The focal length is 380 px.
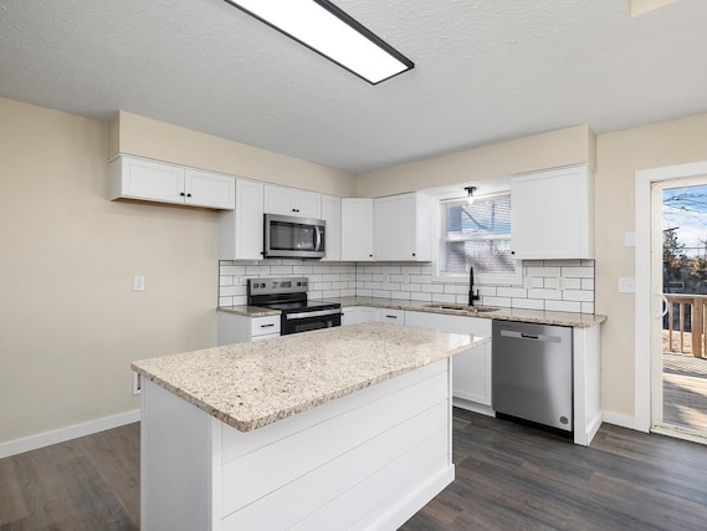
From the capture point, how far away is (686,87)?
232 centimetres

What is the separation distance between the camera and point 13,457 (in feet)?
8.70

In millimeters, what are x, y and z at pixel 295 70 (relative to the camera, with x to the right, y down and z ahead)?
(-332, -1118, 2208)

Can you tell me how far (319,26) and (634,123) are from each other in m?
2.61

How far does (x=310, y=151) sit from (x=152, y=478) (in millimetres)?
2948

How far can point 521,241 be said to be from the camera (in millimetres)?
3304

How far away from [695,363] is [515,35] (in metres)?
2.82

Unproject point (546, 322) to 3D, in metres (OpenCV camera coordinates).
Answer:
(1.45, 0.43, 2.84)

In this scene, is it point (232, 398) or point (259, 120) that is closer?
point (232, 398)

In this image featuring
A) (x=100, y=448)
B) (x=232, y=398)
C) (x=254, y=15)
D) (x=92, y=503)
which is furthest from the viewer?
(x=100, y=448)

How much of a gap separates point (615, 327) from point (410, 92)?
8.11 ft

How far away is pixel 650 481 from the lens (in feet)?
7.35

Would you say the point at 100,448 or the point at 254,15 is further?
the point at 100,448

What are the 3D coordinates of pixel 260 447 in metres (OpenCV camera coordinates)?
(-0.32, 0.62, 1.31)

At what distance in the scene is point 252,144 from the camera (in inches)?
140

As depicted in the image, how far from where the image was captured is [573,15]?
1.69 meters

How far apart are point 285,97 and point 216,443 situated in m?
2.15

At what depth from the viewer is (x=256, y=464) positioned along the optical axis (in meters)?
1.30

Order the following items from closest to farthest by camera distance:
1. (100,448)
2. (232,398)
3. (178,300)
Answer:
(232,398) < (100,448) < (178,300)

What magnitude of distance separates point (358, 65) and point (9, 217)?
2568 millimetres

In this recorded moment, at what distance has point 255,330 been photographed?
327 cm

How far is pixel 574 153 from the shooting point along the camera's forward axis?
2986 mm

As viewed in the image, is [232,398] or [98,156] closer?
[232,398]
